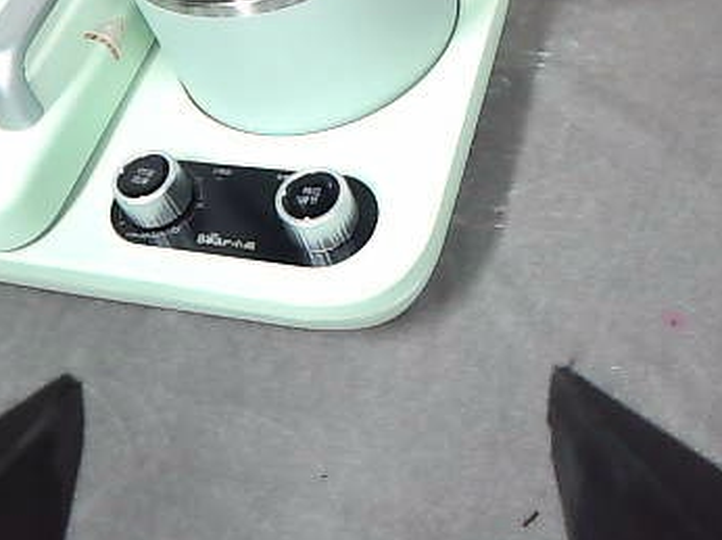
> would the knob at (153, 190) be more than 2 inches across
No
